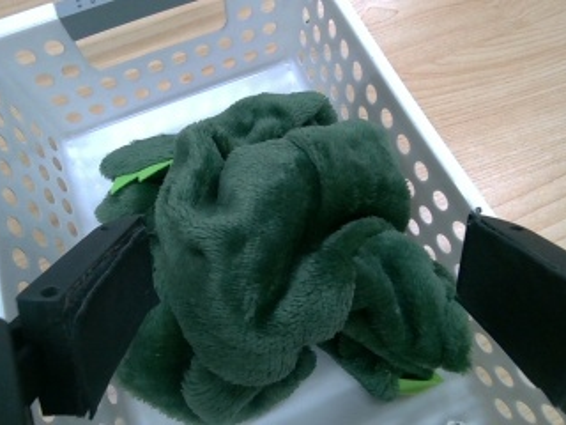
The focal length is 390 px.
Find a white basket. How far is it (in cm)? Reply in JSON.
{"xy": [53, 110], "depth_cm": 21.4}
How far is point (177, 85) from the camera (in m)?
0.235
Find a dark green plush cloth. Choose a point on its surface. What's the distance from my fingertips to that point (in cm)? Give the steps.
Where the fingertips would meet: at (298, 238), depth: about 11.4 cm
Dark green plush cloth: at (294, 271), depth: about 11.5 cm
Forward = object depth - fingertip depth = 11.5 - 11.4 = 0.1 cm
Right of the fingertips: about -0.1 cm
Down from the fingertips: about 1.0 cm
Total distance = sqrt(forward^2 + right^2 + down^2) = sqrt(0.1^2 + (-0.1)^2 + 1.0^2) = 1.0 cm
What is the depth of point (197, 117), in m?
0.239
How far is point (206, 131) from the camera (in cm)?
14.1
